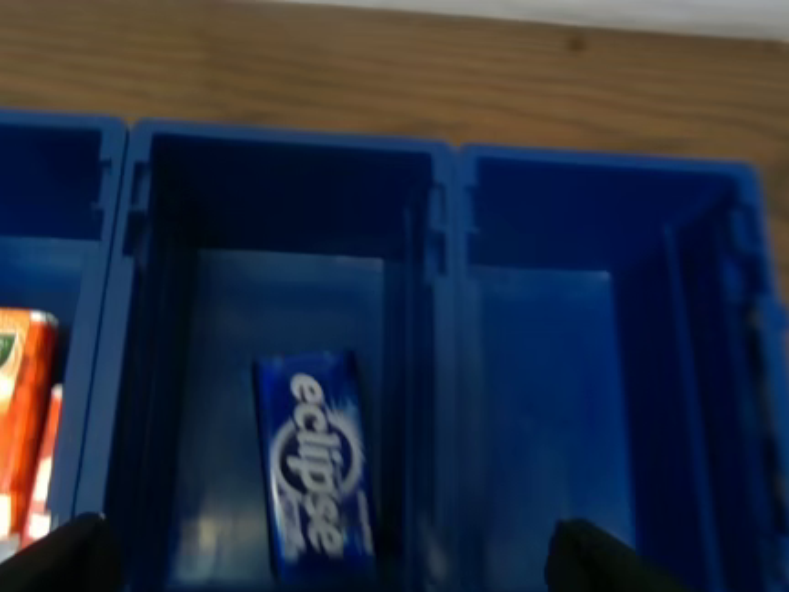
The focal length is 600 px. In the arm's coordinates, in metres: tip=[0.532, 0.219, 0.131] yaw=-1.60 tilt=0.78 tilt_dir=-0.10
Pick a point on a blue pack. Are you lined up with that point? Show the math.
Blue pack: at (313, 459)
Where the gripper would land, going straight down: (319, 513)
Offset right in the image: about -0.003 m
Offset up in the image: about 0.019 m
Image right, in the arm's axes = (cos(yaw), sin(yaw)) = (cos(-1.60), sin(-1.60)) = (-0.029, -1.000)
Image up, in the arm's axes = (-sin(yaw), cos(yaw)) = (1.000, -0.029)
Move = offset right * image right + offset up * image up = -0.003 * (-0.029, -1.000) + 0.019 * (1.000, -0.029) = (0.019, 0.002) m
New position = tip + move = (0.532, 0.219) + (0.019, 0.002) = (0.551, 0.221) m
Distance to move = sqrt(0.019^2 + 0.002^2) = 0.019 m
Lined up (within 0.02 m)? 0.019 < 0.02, so yes
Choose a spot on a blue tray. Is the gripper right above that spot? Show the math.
Blue tray: at (289, 145)
Where the gripper would land, going straight down: (319, 513)
Offset right in the image: about -0.014 m
Offset up in the image: about 0.108 m
Image right, in the arm's axes = (cos(yaw), sin(yaw)) = (cos(-1.60), sin(-1.60)) = (-0.029, -1.000)
Image up, in the arm's axes = (-sin(yaw), cos(yaw)) = (1.000, -0.029)
Move = offset right * image right + offset up * image up = -0.014 * (-0.029, -1.000) + 0.108 * (1.000, -0.029) = (0.108, 0.011) m
New position = tip + move = (0.532, 0.219) + (0.108, 0.011) = (0.640, 0.230) m
Distance to move = sqrt(0.108^2 + 0.011^2) = 0.109 m
Lined up (within 0.02 m)? 0.109 >= 0.02, so no
